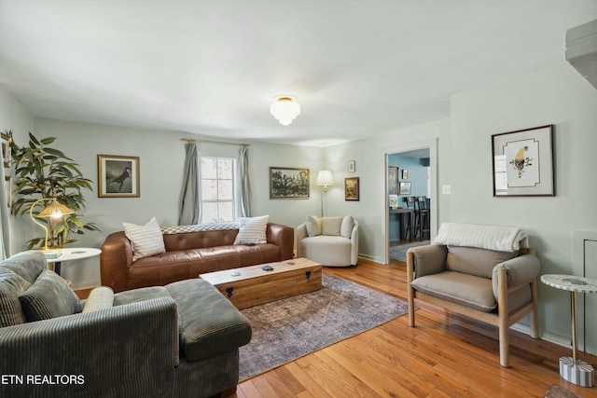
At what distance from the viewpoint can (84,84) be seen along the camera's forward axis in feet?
7.79

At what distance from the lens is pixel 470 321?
8.20 feet

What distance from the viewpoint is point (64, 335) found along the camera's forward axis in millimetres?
1114

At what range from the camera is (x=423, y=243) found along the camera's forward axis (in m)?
6.32

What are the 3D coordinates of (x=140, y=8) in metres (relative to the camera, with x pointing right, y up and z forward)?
(-0.86, 1.04, 1.43)

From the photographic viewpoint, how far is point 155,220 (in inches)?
149

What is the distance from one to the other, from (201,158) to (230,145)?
57cm

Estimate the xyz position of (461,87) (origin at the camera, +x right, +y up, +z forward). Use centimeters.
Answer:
(160, 110, 256)

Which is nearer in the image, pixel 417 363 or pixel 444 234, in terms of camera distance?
pixel 417 363

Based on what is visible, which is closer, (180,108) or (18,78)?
(18,78)

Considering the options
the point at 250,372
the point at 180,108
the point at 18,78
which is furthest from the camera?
the point at 180,108

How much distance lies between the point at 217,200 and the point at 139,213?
48.8 inches

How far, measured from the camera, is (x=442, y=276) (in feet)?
7.66

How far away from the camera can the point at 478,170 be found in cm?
265

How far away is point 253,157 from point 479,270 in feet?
13.0

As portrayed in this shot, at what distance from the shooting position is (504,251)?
2.21m

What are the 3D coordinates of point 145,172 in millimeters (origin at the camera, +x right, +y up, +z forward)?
(-2359, 402, 4016)

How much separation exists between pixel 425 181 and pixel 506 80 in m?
5.43

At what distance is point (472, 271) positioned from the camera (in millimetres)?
2387

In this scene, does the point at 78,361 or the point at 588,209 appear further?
the point at 588,209

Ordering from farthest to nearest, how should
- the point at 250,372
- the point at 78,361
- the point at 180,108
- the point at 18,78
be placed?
1. the point at 180,108
2. the point at 18,78
3. the point at 250,372
4. the point at 78,361

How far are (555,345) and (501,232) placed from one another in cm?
96

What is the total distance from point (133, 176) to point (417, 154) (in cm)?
629
